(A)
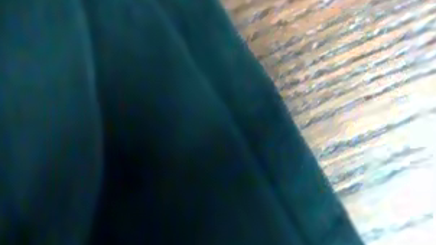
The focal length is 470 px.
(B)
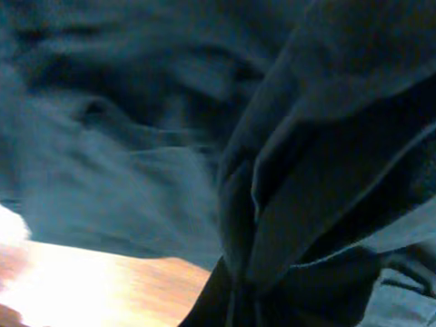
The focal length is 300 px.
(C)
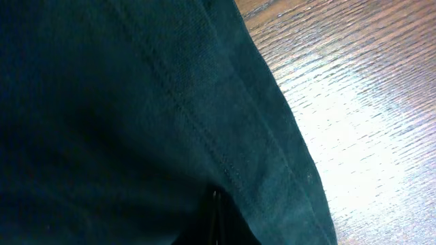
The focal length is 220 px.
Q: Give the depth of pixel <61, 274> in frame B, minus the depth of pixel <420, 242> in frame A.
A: 0.178 meters
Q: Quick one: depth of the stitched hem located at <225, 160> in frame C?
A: 0.090 meters
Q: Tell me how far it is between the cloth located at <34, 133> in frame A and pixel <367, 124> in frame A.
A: 0.064 meters
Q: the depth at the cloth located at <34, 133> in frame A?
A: 0.093 meters
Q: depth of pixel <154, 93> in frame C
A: 0.078 meters
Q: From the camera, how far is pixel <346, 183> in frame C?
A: 0.107 meters
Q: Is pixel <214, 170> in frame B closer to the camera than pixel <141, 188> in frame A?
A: no
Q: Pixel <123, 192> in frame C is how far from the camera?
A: 0.088 meters
